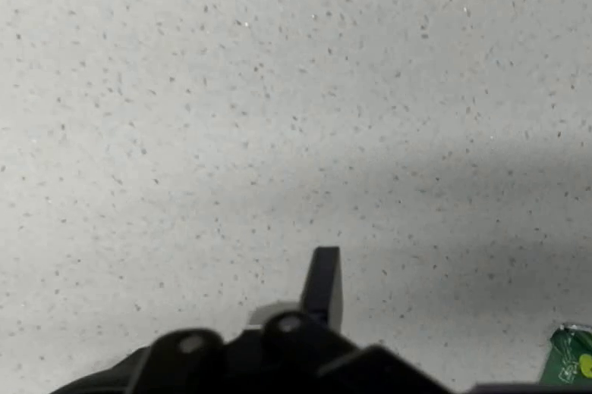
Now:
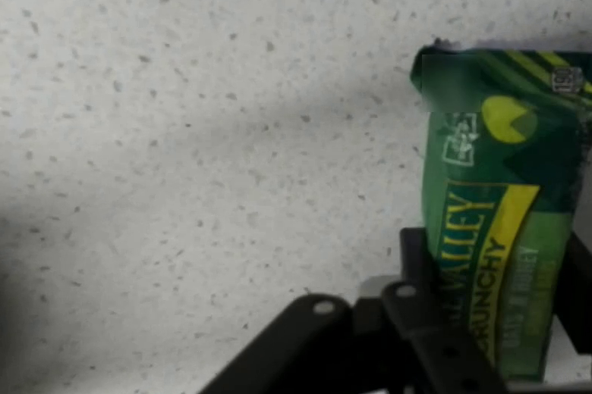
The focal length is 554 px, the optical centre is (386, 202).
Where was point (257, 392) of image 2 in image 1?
on the gripper
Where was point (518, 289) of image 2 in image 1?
out of view
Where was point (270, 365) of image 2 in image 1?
on the gripper
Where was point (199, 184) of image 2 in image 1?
out of view
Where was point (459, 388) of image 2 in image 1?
on the gripper
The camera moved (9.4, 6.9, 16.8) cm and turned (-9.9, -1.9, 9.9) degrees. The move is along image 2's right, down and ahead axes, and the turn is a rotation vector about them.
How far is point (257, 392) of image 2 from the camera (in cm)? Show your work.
Same point in image 1: it moves with the camera, so can't triangulate
Depth ≈ 9.4 cm
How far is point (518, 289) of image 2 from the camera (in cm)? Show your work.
Same point in image 1: out of view, so can't triangulate
Depth ≈ 14.5 cm
